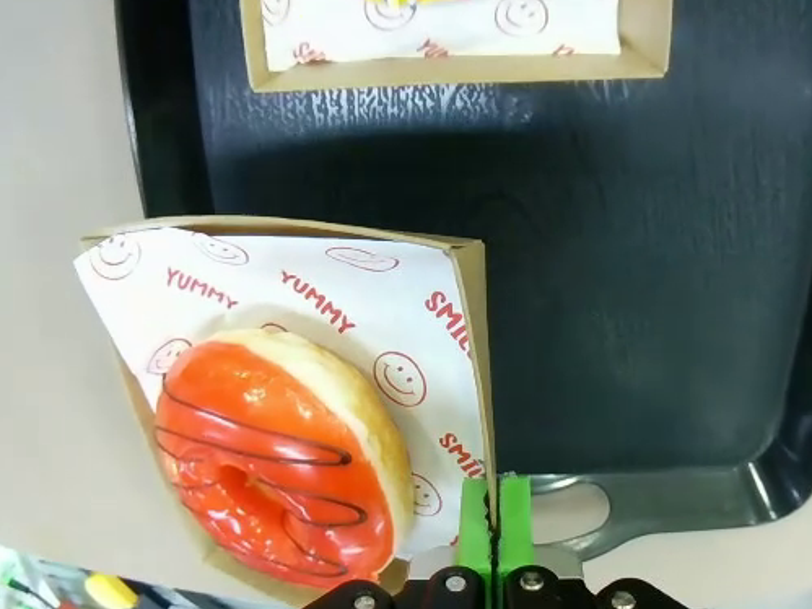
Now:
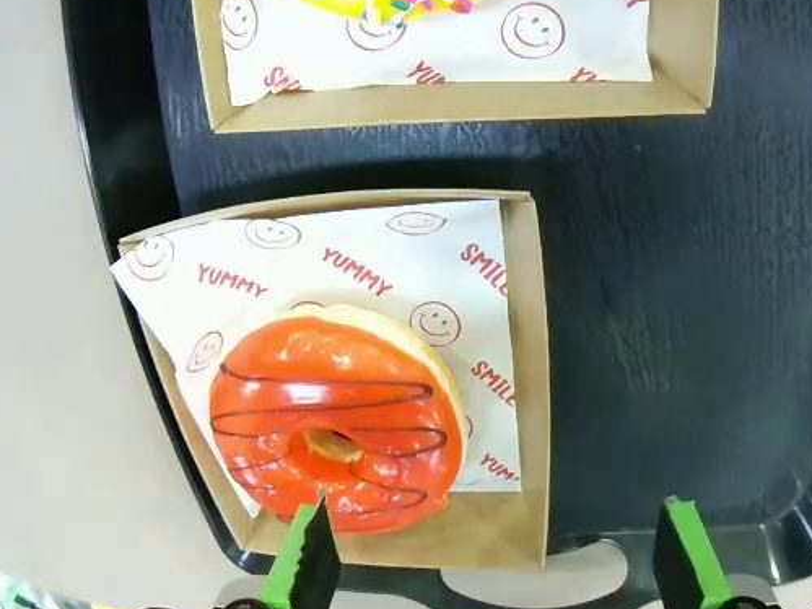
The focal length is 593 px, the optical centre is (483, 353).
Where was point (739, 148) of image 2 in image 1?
[698, 115]
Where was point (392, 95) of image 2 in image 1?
[404, 65]
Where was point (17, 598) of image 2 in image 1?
[10, 582]
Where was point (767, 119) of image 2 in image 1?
[721, 90]
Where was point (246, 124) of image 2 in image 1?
[281, 85]
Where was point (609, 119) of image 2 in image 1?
[585, 90]
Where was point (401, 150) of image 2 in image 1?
[407, 115]
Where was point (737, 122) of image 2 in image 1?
[696, 93]
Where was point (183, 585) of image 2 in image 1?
[186, 543]
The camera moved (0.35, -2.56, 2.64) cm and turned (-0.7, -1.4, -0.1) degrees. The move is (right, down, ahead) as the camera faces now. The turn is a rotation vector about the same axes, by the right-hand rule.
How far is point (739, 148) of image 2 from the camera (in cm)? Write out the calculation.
In image 1: (698, 115)
Lens distortion: too large to triangulate
Depth: about 16.8 cm
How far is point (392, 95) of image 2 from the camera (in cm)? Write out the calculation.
In image 1: (404, 65)
Lens distortion: too large to triangulate
Depth: about 14.9 cm
